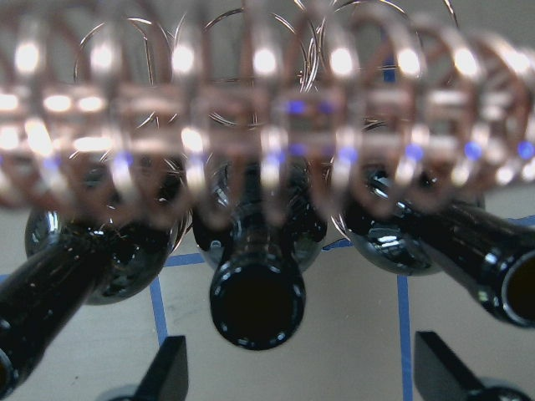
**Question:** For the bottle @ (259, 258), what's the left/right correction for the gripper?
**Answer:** 1.5 cm to the left, approximately.

